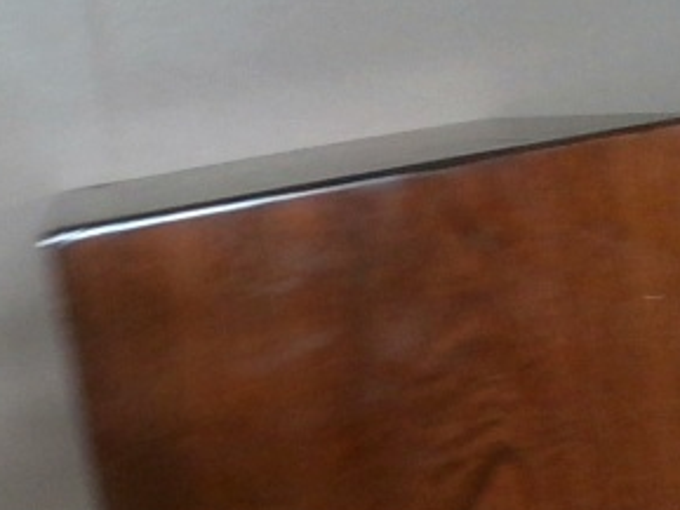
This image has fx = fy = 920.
The scene depth at the point at (457, 36) is 56.2 centimetres.
The distance between the camera and the point at (5, 330) comes out to 50.9 centimetres.
Looking through the camera, the point at (295, 81) is about 53.8 centimetres away.
